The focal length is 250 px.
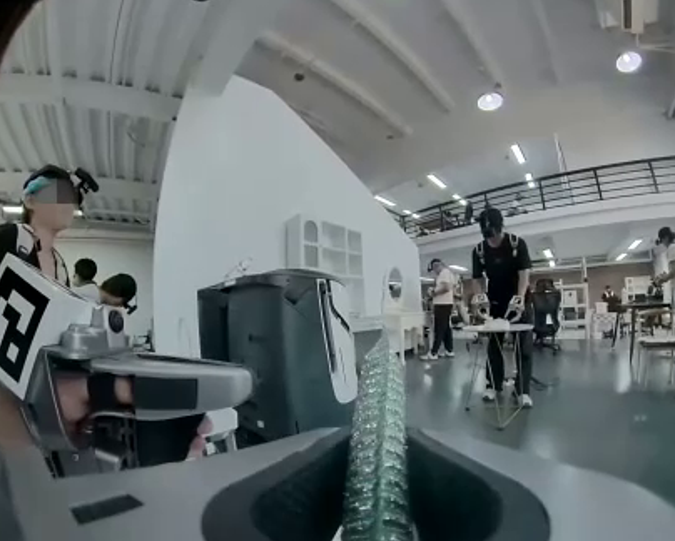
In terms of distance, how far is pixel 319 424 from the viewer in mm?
1172

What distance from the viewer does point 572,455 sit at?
0.69m

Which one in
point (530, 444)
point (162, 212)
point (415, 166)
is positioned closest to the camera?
point (530, 444)

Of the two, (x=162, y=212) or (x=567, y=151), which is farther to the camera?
(x=567, y=151)

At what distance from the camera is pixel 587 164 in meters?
3.39

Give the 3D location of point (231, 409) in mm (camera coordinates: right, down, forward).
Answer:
(-368, 447, 744)

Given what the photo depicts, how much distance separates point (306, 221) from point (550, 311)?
3387mm

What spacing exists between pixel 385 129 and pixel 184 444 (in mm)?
7054

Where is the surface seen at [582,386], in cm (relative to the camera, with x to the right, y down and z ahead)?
(210.3, 97.2, 138.5)

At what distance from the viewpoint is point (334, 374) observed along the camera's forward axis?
1.32m

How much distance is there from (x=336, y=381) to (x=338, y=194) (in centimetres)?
258.2

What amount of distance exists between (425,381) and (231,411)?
216.9 cm

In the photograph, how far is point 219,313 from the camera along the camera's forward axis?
163.9cm

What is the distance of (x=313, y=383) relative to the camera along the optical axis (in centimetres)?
121.4

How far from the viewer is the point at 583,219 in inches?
127.98

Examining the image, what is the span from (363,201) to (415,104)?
364.1 cm

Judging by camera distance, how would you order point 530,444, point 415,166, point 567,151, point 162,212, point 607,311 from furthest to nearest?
point 415,166 > point 567,151 > point 607,311 > point 162,212 > point 530,444

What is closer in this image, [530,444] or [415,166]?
[530,444]

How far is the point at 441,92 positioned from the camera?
473.4 cm

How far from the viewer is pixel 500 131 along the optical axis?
15.036 feet

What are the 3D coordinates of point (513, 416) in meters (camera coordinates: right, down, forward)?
(1.162, 0.976, 1.236)

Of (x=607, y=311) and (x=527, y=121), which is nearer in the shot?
(x=607, y=311)

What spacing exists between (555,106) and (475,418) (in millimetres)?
6237
